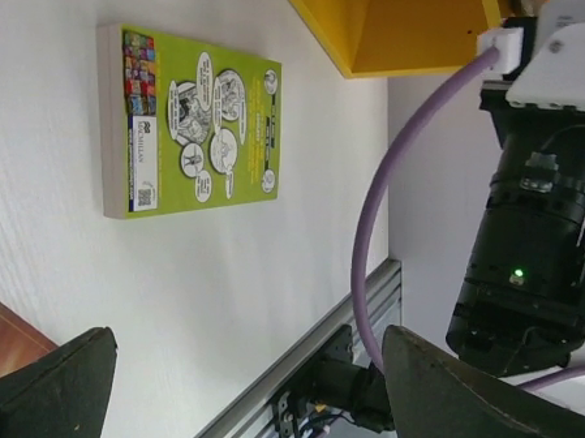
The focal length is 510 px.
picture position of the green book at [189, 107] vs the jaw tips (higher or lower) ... higher
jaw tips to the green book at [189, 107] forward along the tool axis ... 27.1 cm
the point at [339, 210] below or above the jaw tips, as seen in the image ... above
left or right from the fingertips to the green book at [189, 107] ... left
